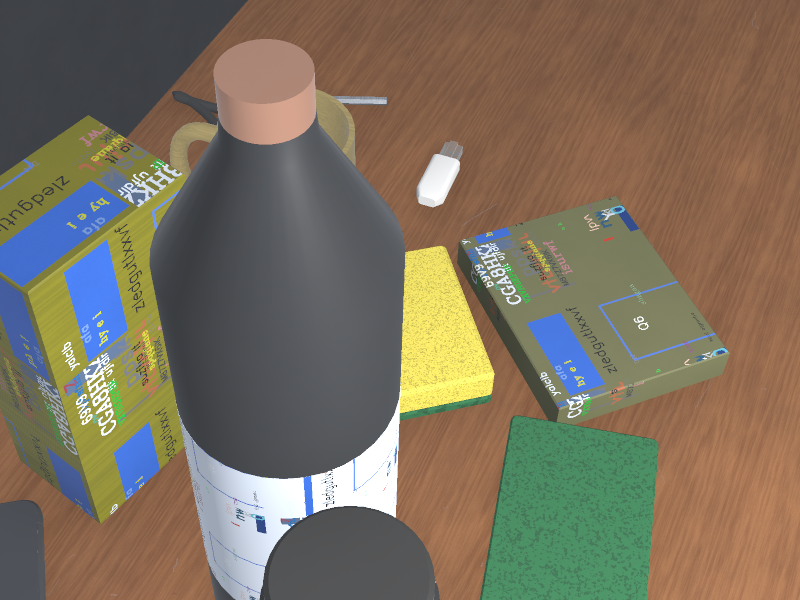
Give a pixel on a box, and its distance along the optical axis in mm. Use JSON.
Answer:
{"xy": [589, 311], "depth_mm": 693}

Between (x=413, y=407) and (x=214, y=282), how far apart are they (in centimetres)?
27.7

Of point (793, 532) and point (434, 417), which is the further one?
point (434, 417)

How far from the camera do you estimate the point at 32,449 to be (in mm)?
619

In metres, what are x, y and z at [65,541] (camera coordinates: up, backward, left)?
(-0.119, -0.617, 0.165)

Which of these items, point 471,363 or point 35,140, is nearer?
point 471,363

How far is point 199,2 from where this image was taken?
1560mm

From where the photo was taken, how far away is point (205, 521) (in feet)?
1.718

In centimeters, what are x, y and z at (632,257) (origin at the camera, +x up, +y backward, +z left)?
(2.4, -72.0, -13.4)

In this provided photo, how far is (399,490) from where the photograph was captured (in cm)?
64.0

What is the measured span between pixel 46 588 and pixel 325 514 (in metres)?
0.206

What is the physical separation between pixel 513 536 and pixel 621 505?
56mm

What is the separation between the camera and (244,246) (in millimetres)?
391

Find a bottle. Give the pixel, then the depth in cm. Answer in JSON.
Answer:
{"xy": [279, 318], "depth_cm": 40.0}

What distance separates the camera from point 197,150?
800mm

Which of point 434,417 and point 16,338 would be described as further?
point 434,417

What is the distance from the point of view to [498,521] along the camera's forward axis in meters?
0.593

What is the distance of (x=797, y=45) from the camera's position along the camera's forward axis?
2.897 feet

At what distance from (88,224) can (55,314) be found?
0.039 meters
